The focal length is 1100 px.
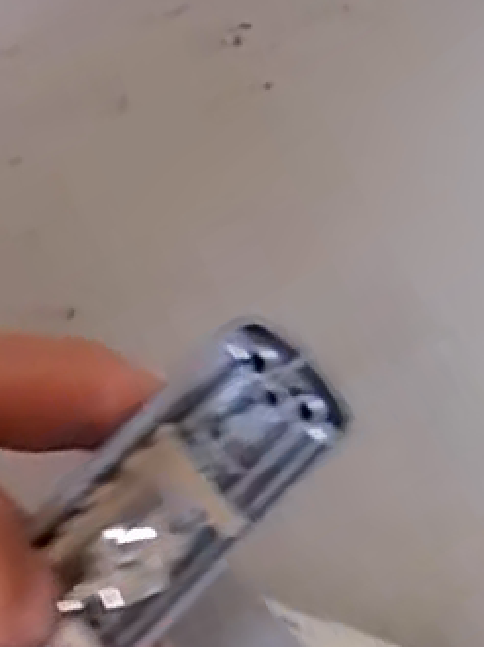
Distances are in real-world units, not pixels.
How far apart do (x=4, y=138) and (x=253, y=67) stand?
228 millimetres

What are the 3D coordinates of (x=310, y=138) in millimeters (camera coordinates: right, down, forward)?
(57, -157, 930)

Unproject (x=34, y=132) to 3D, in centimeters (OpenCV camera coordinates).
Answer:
(-17.5, -16.2, 91.2)

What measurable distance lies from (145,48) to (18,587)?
2.712 feet

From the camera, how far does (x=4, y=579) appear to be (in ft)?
0.60

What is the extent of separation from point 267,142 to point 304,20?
131 millimetres

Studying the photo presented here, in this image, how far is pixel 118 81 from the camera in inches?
36.92

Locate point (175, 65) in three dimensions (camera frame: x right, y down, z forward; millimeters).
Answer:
(-58, -226, 950)

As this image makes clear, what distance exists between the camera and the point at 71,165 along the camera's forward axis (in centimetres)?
90.5

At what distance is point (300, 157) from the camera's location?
3.026 ft

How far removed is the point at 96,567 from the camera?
0.20m

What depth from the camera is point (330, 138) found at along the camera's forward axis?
92.8cm

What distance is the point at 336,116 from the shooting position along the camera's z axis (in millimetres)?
936

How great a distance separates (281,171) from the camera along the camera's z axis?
91.7 cm

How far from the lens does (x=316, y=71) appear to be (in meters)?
0.95

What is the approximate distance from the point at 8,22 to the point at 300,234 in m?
0.33
